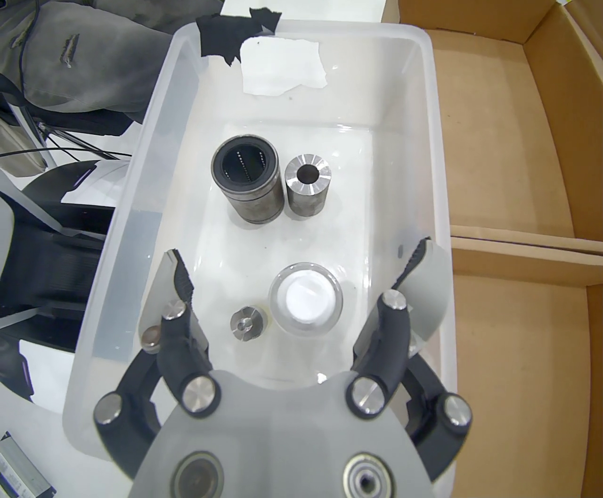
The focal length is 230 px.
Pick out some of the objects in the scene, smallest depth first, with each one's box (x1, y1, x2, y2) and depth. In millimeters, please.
- small metal cylinder: [230, 306, 268, 341], 161 mm
- small metal cylinder: [285, 154, 331, 217], 193 mm
- hollow metal cylinder: [212, 135, 285, 224], 200 mm
- translucent plastic bin: [64, 21, 450, 458], 238 mm

